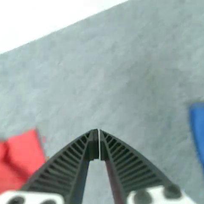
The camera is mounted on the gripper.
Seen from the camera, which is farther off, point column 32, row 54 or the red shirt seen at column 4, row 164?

Point column 32, row 54 is the more distant one.

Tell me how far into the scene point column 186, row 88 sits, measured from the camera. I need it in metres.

About 0.290 m.

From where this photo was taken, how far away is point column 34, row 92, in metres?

About 0.321 m.

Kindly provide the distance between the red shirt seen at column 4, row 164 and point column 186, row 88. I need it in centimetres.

Estimated: 29.0 cm.

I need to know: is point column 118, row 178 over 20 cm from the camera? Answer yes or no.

No

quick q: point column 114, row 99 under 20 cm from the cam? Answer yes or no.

No

